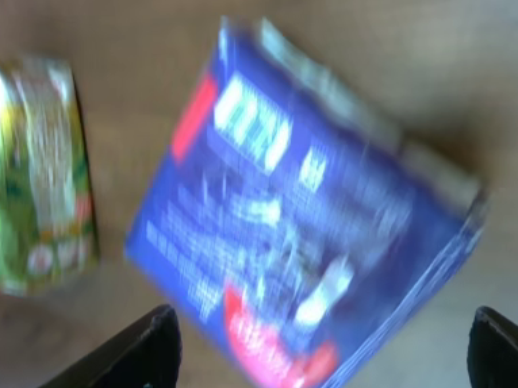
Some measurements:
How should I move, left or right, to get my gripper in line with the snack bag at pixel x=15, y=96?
I'm going with left.
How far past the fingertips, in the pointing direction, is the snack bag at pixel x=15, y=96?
Still 6.5 inches.
